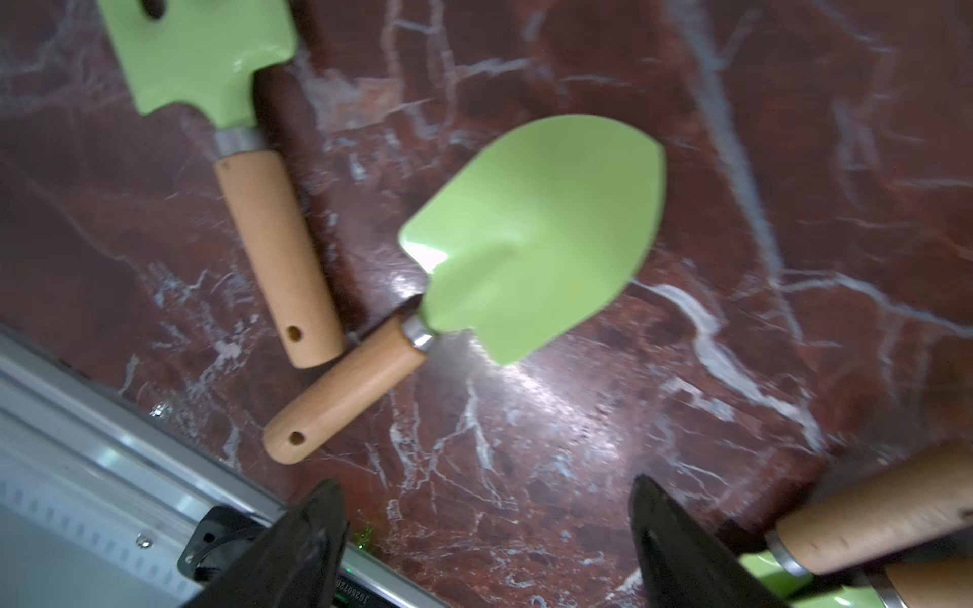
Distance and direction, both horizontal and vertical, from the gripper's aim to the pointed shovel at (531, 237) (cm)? Adjust 1.9 cm right and 4.8 cm up.
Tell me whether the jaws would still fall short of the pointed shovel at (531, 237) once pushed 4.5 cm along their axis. Yes.
